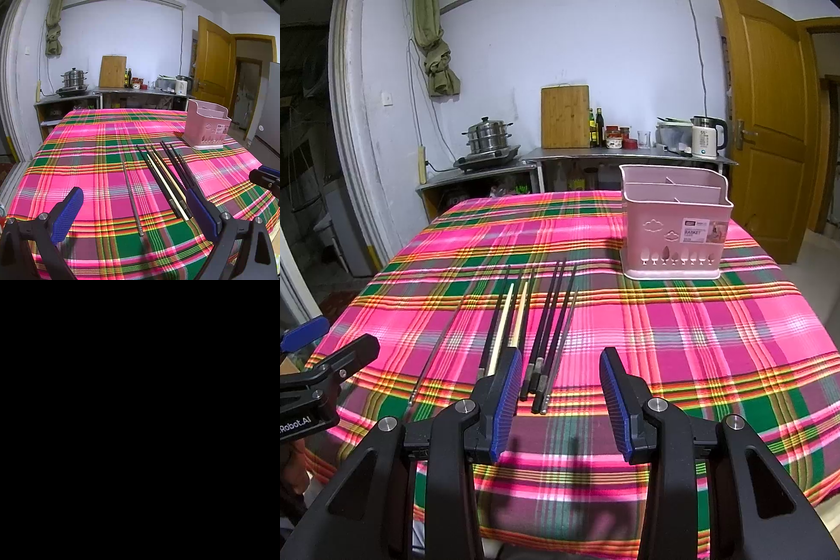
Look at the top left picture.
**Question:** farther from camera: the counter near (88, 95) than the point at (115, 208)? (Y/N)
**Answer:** Y

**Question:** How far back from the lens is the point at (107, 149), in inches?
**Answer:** approx. 13.8 inches

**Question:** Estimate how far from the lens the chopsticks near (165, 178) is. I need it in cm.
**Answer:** approx. 26.7 centimeters

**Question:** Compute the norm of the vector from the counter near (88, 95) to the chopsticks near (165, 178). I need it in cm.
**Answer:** approx. 122.6 centimeters

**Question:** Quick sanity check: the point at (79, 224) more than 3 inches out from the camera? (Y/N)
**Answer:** Y

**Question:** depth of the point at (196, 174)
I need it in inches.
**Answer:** approx. 11.3 inches

